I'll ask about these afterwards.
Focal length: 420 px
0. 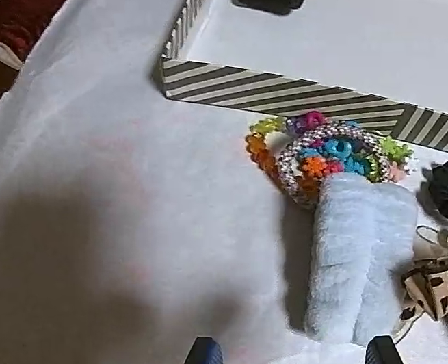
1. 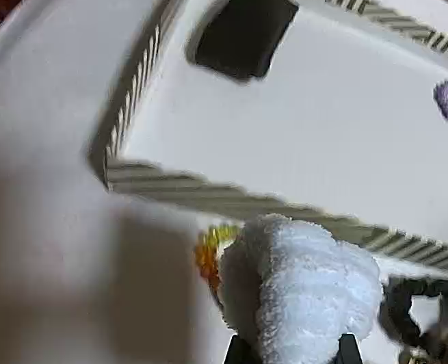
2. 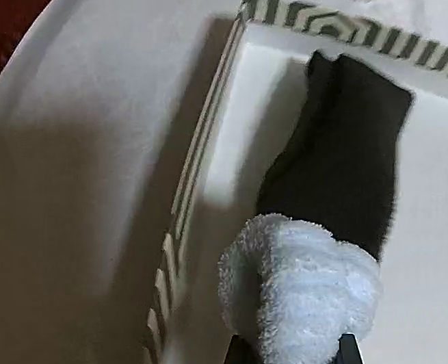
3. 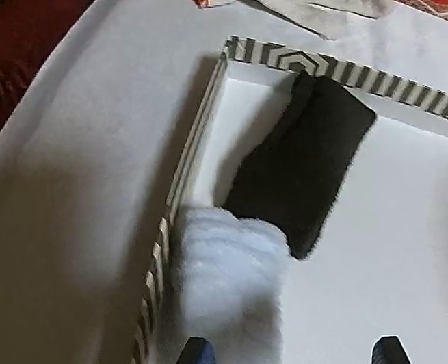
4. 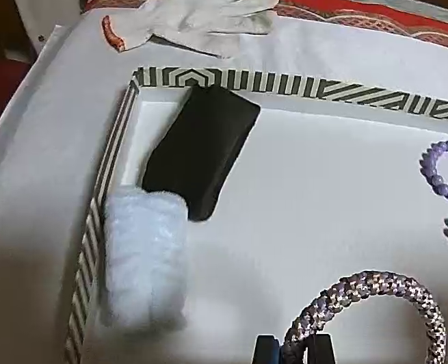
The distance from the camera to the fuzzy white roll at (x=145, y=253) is 22.2 centimeters.
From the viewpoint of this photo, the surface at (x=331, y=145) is 32.3 centimeters away.
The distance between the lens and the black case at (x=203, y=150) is 27.6 centimeters.
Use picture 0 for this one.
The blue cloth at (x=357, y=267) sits 17.8 centimeters from the camera.
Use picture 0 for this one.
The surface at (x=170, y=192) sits 23.8 centimeters from the camera.
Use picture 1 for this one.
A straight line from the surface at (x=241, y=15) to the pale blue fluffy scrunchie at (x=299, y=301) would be 24.0 centimeters long.
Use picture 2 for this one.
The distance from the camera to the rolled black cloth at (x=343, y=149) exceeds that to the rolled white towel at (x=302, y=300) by 5.7 centimeters.
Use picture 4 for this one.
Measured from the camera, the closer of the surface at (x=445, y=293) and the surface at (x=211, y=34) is the surface at (x=445, y=293).
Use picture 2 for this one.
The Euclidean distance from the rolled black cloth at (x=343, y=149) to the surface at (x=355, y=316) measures 7.1 centimeters.
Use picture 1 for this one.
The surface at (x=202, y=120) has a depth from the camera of 26.8 centimeters.
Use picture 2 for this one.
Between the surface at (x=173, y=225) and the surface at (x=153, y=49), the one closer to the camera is the surface at (x=173, y=225).
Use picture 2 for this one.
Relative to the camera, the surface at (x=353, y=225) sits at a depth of 15.0 centimeters.
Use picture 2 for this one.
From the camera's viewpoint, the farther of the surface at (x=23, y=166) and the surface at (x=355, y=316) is the surface at (x=23, y=166).
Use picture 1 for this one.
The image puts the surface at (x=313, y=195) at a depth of 25.8 centimeters.
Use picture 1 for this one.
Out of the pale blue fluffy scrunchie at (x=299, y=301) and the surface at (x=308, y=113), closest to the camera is the pale blue fluffy scrunchie at (x=299, y=301).
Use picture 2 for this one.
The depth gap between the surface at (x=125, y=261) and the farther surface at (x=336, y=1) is 8.3 centimeters.
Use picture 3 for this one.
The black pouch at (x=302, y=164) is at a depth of 20.6 centimeters.
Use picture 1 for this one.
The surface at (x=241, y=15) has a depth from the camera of 28.7 centimeters.
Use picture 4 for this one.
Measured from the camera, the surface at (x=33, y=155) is 30.9 centimeters away.
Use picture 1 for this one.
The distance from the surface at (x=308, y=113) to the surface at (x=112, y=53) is 14.7 centimeters.
